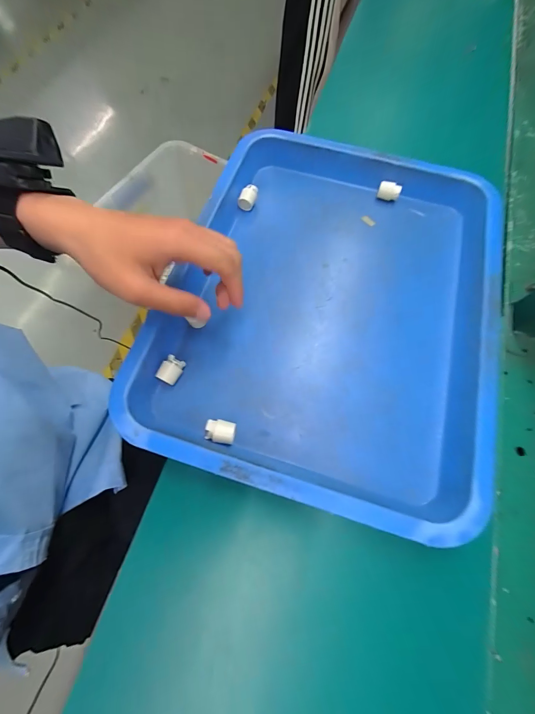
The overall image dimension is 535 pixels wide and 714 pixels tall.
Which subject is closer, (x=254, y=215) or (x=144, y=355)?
(x=144, y=355)

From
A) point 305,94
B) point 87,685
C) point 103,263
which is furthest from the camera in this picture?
point 305,94

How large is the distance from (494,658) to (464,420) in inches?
7.34

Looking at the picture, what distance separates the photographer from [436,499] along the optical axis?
0.266m

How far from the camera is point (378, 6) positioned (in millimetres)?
760

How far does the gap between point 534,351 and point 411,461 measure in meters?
0.198

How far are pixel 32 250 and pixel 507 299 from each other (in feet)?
1.616

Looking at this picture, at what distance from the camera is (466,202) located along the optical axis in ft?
1.269

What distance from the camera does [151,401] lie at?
0.305 metres

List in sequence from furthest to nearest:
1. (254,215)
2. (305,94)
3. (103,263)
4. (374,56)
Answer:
(305,94) → (374,56) → (254,215) → (103,263)

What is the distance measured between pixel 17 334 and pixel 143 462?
0.219 metres

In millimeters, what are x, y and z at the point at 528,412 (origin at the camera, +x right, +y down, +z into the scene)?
(271, 58, 312)

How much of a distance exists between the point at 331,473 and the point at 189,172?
1086 mm

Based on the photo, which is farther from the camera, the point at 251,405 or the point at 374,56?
the point at 374,56

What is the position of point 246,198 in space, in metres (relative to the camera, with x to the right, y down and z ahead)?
(-0.027, -0.206, 0.390)

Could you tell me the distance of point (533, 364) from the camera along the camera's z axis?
0.331 metres

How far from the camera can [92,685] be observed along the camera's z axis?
0.272 meters

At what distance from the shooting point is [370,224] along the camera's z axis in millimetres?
390

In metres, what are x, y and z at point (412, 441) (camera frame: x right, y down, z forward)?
(0.142, 0.082, 0.294)

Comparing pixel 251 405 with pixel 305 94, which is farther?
pixel 305 94

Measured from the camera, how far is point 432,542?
23.4cm

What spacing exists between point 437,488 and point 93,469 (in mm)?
372

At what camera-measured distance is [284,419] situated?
0.302 m
